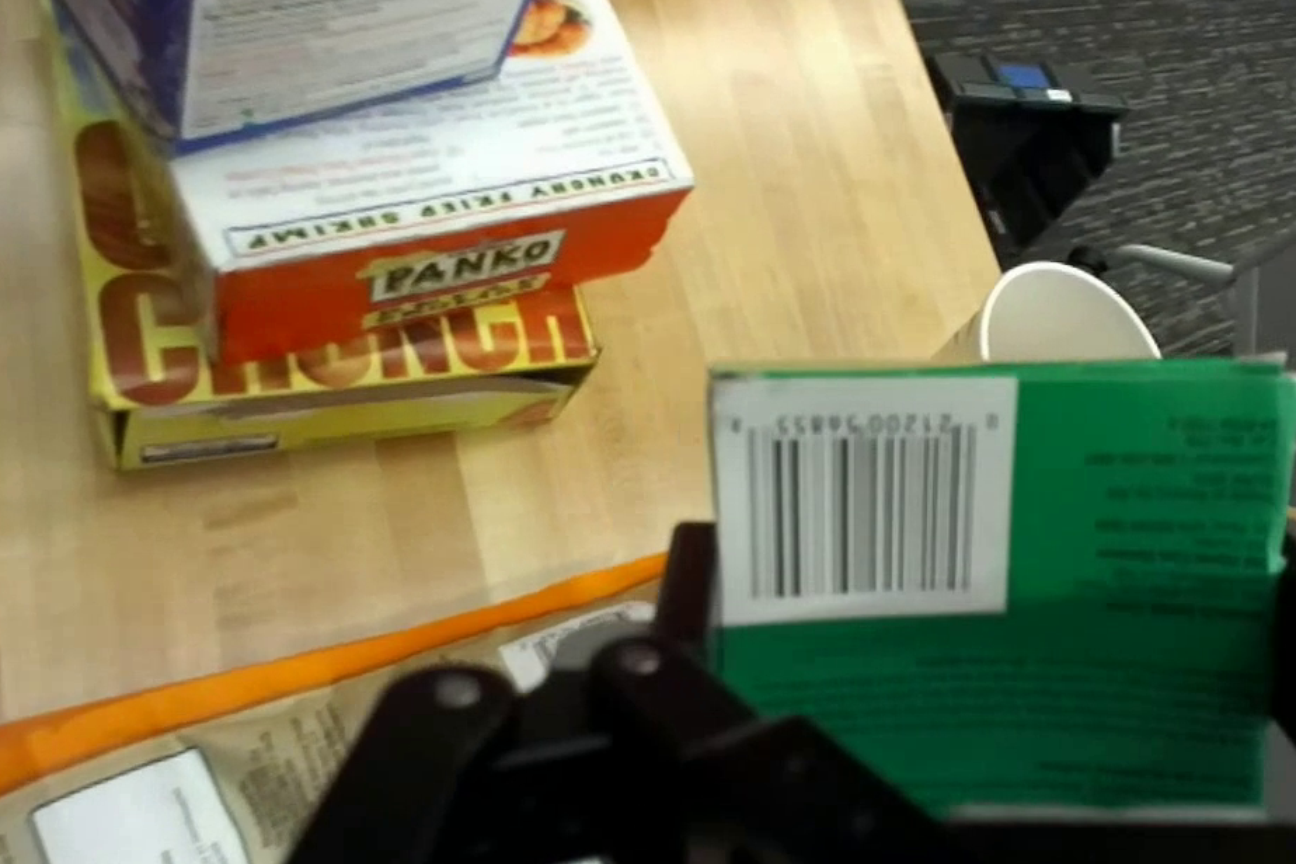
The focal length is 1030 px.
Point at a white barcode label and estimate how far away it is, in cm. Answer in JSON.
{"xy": [857, 459], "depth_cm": 14.8}
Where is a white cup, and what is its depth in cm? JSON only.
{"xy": [1056, 319], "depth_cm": 40.0}
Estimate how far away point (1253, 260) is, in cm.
199.2
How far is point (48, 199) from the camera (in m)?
0.332
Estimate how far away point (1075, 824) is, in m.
0.095
